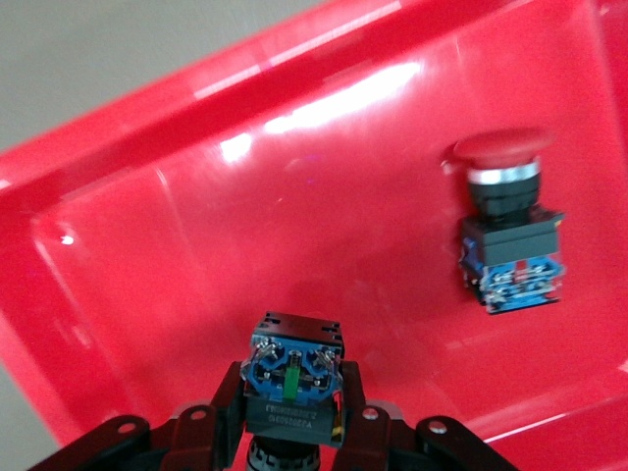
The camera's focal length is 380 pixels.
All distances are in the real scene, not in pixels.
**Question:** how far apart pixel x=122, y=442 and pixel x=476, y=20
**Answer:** I get 8.1in.

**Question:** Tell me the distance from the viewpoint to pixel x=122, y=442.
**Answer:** Roughly 4.0in from the viewpoint.

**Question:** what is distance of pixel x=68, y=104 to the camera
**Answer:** Maybe 6.9in.

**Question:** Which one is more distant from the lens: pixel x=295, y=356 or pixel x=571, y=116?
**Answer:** Probably pixel x=571, y=116.

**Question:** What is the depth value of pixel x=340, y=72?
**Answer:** The camera is 6.7in from pixel x=340, y=72.

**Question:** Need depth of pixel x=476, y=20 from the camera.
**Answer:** That's 6.6in.

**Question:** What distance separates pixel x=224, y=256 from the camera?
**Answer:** Close to 7.6in.

